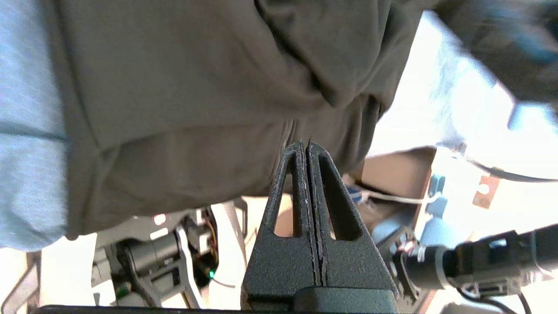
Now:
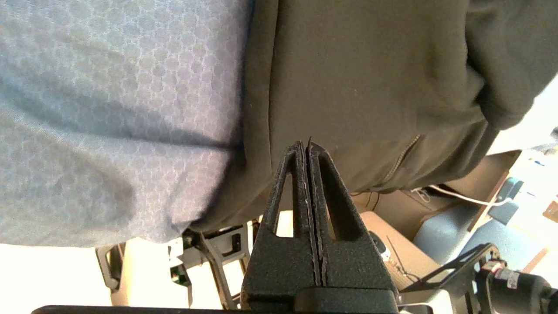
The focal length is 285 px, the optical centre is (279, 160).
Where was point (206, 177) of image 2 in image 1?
[47, 169]
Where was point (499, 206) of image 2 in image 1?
[433, 202]
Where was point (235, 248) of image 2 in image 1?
[176, 282]
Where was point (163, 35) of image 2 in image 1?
out of view
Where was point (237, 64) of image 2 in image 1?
[48, 60]
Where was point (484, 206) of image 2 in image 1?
[420, 205]
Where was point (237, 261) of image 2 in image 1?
[178, 294]
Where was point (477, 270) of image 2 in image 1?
[393, 252]
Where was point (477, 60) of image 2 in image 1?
[294, 51]
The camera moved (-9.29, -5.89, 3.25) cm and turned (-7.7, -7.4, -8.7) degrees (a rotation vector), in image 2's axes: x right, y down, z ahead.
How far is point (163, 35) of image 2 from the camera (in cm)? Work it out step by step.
Same point in image 1: out of view, so can't triangulate
Depth by eye: about 13.3 cm
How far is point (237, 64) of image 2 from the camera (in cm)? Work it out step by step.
Same point in image 1: (48, 60)
Lens distortion: small
Corrected for the turn = (48, 60) rotated by (7.7, 7.4, 8.7) degrees = (111, -5)
Parallax in x = 111 - 237 = -126 px
Pixels from centre = 111 - 279 = -168 px
Depth = (focal length * move right - pixels from centre * move ahead) / parallax = (285 * (-9.29) - (-168) * 3.25) / (-126) = (-2647.65 - (-546)) / (-126) = -2101.65 / (-126) = 16.7 cm
